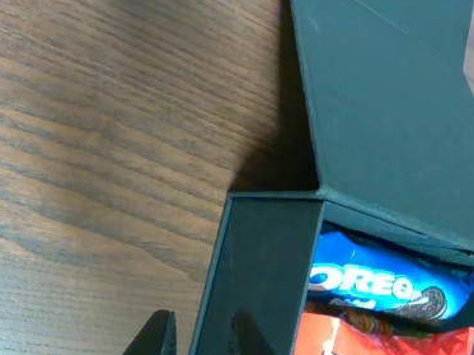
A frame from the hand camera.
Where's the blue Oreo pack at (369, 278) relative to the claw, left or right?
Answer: right
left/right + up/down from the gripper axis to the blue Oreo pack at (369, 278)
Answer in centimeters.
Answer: 10.3 centimeters right, 8.6 centimeters down
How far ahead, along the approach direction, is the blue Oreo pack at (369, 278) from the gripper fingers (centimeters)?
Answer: 12.7 centimeters
